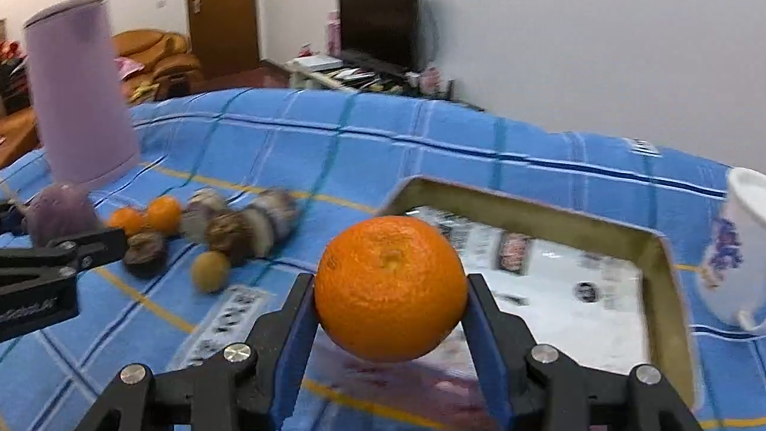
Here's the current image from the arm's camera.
Query: Width of the orange located at (391, 289) please. (in mm)
Result: 45 mm
